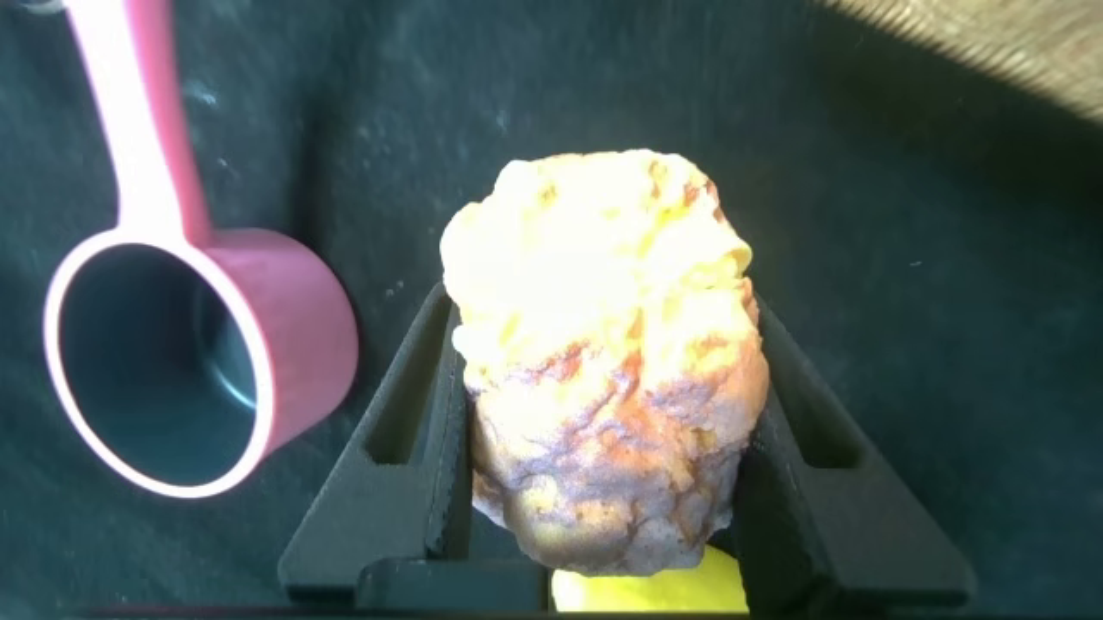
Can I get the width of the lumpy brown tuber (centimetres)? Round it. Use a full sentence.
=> For the lumpy brown tuber, the width is 5cm.
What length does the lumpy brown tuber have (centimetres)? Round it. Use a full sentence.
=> The physical length of the lumpy brown tuber comes to roughly 8cm.
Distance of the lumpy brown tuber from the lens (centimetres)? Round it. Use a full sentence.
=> The lumpy brown tuber is at a depth of 9cm.
